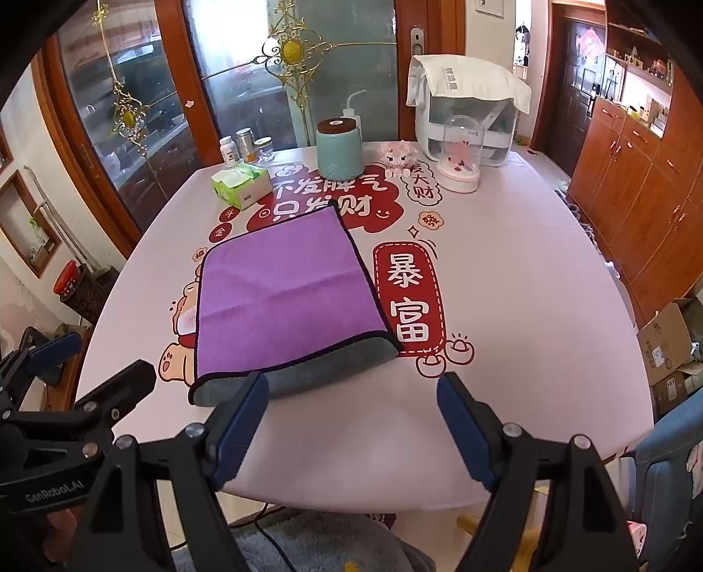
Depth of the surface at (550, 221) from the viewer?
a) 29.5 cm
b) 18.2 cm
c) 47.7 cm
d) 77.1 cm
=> c)
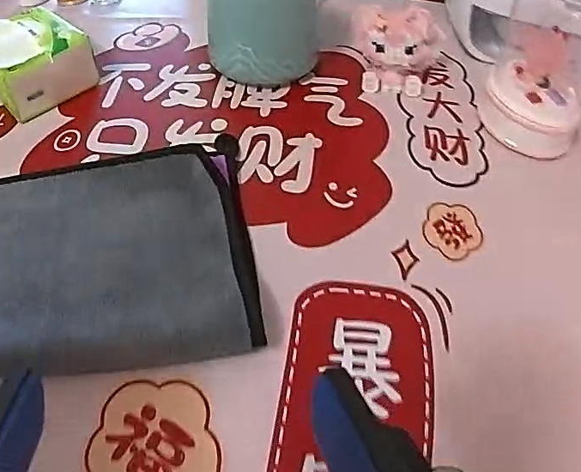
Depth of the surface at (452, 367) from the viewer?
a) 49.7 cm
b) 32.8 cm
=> b)
